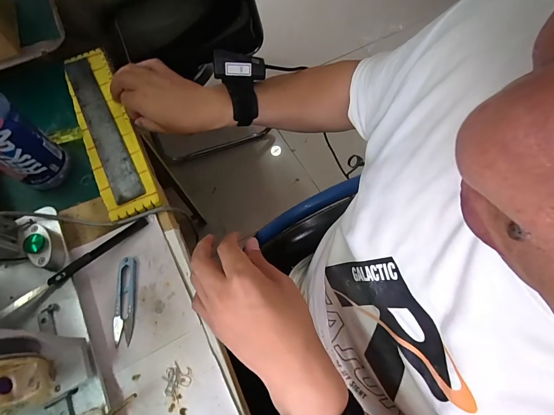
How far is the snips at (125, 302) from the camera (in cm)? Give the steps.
Edge pixels: (125, 257), (118, 346)
True size ≈ 10.9 cm
Apparent size = √((125 - 118)² + (346 - 257)²) = 89 px
Focal length ≈ 300 px
Distance from the camera = focal length × true size / apparent size = 300 × 10.9 / 89 = 36.7 cm
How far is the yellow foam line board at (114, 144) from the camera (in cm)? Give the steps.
Edge pixels: (81, 54), (137, 213)
True size ≈ 26.2 cm
Apparent size = √((137 - 81)² + (213 - 54)²) = 169 px
Distance from the camera = focal length × true size / apparent size = 300 × 26.2 / 169 = 46.5 cm
